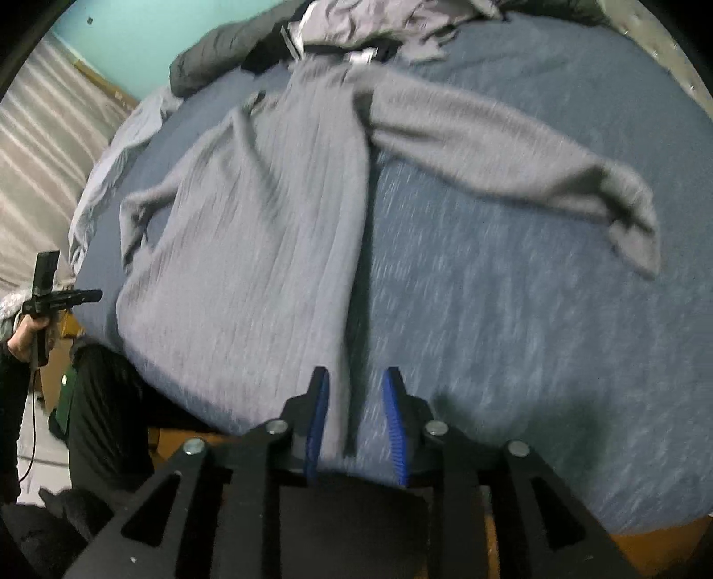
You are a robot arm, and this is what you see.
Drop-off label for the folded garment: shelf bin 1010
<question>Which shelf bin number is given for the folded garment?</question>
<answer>Bin 1010</answer>
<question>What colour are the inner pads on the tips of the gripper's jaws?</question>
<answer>Blue</answer>
<question>what is the distance from camera to point (501,411) minus the distance to point (449,477)
Measure in cm.</question>
<answer>9.7</answer>
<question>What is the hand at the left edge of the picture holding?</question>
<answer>It is holding a black handheld device that looks like a gripper with a handle.</answer>
<question>What distance is the grey sweater near (250,276) from the camera at? Measure in cm.</question>
<answer>27.6</answer>
<question>Estimate the camera's range to point (287,418). Measure in cm.</question>
<answer>8.3</answer>
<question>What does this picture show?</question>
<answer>A gripper camera looks down at a bed with a long-sleeved garment spread out on it, while a person's hand holds a black device at the left.</answer>
<question>How far away from the viewer does point (314,126) sit? Measure in cm.</question>
<answer>32.7</answer>
